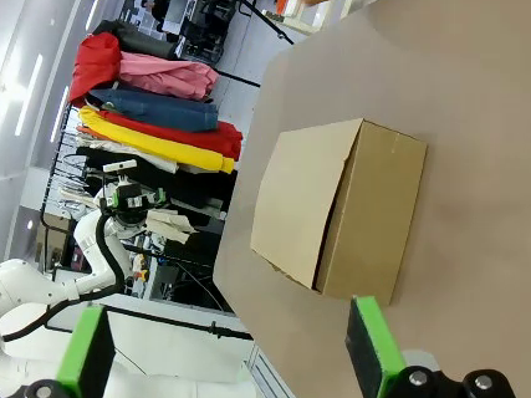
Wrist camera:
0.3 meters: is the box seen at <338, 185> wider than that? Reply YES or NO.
NO

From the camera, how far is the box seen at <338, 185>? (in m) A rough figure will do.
About 0.45 meters from the camera.

